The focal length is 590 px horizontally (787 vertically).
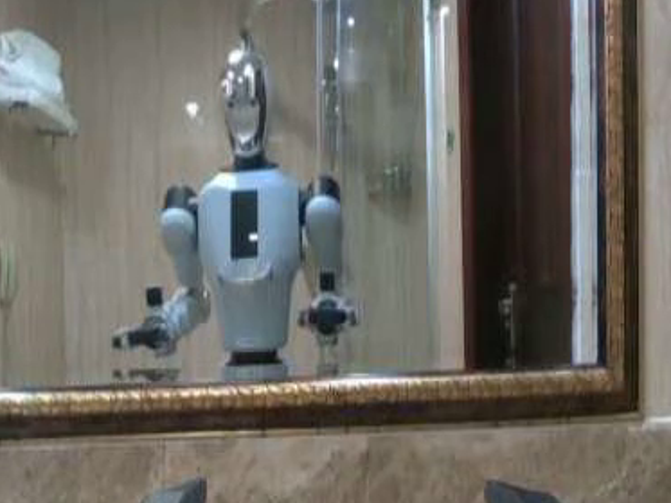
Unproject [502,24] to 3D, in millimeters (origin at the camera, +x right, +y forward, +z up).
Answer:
(523, 1900, 533)

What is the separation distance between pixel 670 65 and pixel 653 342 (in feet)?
0.89

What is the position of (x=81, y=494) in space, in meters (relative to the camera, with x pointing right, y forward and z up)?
(-0.330, 0.735, -0.237)

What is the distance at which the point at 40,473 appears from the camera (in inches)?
28.93

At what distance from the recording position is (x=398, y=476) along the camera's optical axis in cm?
74.7

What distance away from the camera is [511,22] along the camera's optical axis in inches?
72.40

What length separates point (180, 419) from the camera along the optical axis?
737mm

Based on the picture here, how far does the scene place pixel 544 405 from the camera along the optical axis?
751 mm

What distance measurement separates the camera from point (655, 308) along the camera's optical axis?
77.6 cm

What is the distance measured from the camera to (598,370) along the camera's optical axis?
2.456 feet

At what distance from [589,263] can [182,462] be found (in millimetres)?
558

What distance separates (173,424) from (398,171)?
383mm

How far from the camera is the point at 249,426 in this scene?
29.27 inches

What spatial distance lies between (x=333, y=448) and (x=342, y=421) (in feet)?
0.09

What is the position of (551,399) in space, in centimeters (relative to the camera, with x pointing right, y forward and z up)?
(27.5, 74.9, -14.3)

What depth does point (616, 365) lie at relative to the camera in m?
0.75
